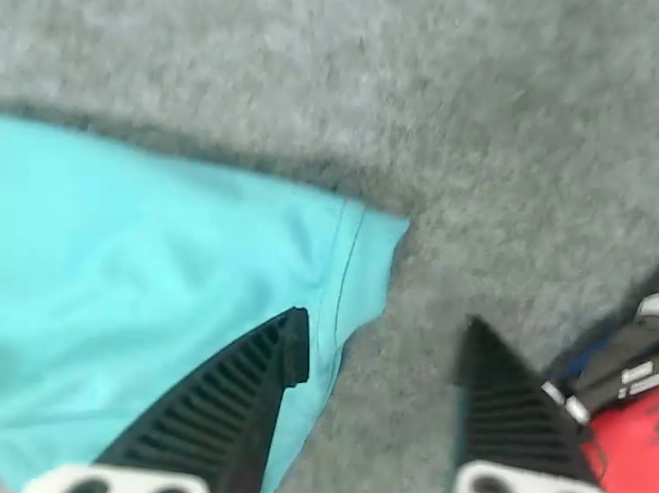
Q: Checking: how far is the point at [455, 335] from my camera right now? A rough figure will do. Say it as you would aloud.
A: twenty-three centimetres
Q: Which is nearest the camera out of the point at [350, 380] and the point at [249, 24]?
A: the point at [249, 24]
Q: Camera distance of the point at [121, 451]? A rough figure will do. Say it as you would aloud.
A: eight centimetres
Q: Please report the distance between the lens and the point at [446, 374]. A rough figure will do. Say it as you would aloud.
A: twenty-four centimetres
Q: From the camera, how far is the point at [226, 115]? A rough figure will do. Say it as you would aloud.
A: twenty centimetres
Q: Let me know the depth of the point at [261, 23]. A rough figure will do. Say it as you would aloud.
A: twenty centimetres
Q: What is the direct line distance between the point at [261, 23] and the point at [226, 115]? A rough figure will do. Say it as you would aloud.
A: four centimetres
